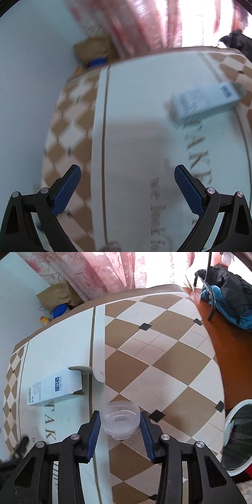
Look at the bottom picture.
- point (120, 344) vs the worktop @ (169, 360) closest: worktop @ (169, 360)
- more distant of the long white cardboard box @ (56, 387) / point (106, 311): point (106, 311)
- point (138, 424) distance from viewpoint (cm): 11
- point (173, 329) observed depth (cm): 15
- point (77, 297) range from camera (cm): 71
